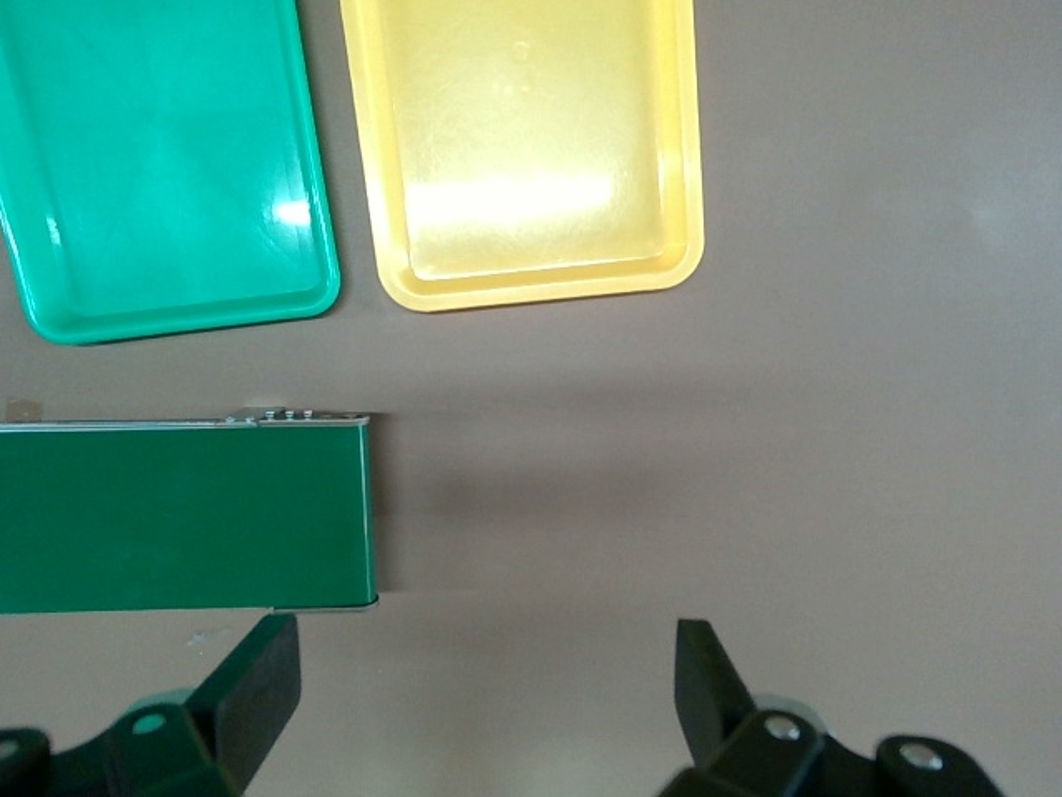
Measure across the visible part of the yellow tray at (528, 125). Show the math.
Real span ≈ 26.2 cm
Edges: (363, 157), (698, 139)
Apparent span = √((698 − 363)² + (157 − 139)²) = 335 px
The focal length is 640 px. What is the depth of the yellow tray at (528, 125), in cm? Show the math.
Depth = focal length × real span / apparent span = 640 × 26.2 / 335 = 50.1 cm
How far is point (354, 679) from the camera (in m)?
0.606
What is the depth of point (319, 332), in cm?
54.4
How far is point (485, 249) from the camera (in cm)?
53.7
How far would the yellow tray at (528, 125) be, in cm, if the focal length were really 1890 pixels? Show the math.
Depth = focal length × real span / apparent span = 1890 × 26.2 / 335 = 147.8 cm
